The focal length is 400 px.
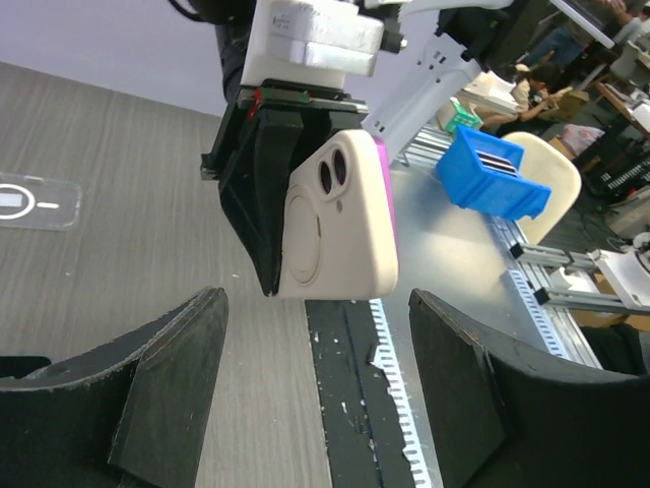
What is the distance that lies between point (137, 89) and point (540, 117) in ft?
12.40

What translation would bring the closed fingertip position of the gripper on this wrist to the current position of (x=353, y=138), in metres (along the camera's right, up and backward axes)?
(0.015, 0.063, -0.018)

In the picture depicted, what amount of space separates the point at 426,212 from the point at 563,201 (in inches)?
32.47

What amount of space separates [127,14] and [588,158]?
3696 millimetres

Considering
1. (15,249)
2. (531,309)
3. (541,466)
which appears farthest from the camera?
(531,309)

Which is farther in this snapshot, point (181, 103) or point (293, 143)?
point (181, 103)

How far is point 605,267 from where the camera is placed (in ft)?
2.98

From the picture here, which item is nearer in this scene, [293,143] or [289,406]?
[293,143]

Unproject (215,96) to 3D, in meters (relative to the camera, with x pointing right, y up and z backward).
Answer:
(-0.206, 0.280, -0.741)

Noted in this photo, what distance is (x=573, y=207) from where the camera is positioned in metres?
3.26

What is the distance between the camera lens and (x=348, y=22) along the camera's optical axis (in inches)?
6.50

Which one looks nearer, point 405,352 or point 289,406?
point 289,406

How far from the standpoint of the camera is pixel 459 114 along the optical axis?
3.505 feet

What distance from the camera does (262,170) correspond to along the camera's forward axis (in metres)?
0.22

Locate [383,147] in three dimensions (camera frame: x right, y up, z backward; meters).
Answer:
(0.025, 0.043, -0.174)

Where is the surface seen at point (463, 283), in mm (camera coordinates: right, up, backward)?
(252, -68, -728)

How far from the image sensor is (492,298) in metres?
0.73

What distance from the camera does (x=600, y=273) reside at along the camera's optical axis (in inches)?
36.11

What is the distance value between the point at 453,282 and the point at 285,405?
1.302 ft

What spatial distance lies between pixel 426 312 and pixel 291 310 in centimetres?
43.2

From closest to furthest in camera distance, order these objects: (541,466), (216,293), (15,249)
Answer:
1. (541,466)
2. (216,293)
3. (15,249)

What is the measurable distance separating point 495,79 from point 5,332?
1453 millimetres

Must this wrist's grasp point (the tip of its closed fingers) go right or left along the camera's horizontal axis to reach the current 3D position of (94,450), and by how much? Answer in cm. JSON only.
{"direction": "left", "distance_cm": 3.4}

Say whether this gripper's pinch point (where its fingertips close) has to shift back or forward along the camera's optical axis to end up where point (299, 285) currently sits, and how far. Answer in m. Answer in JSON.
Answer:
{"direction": "forward", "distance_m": 0.083}

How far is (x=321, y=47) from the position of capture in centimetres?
16.5

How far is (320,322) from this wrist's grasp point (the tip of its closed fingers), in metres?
0.41

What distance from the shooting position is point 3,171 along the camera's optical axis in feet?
1.62
